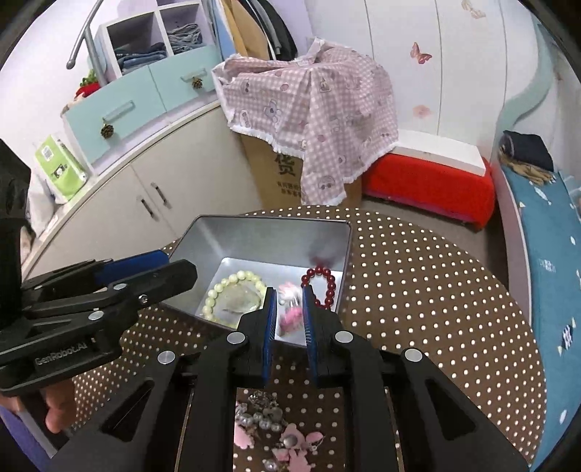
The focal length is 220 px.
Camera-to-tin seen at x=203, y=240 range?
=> roughly 8.5 inches
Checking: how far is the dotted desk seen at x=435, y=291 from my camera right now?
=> roughly 6.7 inches
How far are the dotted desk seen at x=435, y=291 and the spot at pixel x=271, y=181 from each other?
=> roughly 38.9 inches
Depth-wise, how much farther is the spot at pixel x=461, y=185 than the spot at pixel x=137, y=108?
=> roughly 9.4 inches
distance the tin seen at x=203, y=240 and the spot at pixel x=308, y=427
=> roughly 7.6 inches
